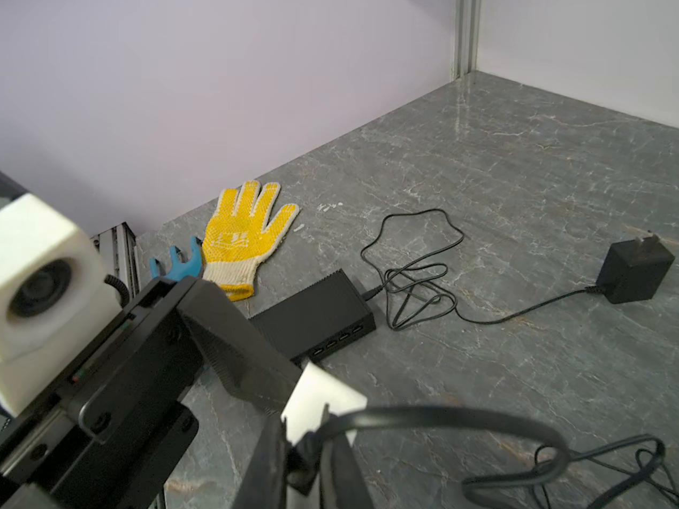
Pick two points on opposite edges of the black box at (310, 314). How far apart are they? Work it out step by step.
Physical size ≈ 6.7 cm
Edge pixels: (298, 292), (331, 353)
Apparent size = √((331 - 298)² + (353 - 292)²) = 69 px
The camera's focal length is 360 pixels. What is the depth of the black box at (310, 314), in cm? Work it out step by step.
Depth = focal length × physical size / apparent size = 360 × 6.7 / 69 = 35.0 cm
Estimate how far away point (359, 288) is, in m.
0.405
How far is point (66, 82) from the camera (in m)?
0.490
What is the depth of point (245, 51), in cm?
56.8
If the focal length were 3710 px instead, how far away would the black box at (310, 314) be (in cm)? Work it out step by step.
Depth = focal length × physical size / apparent size = 3710 × 6.7 / 69 = 360.2 cm
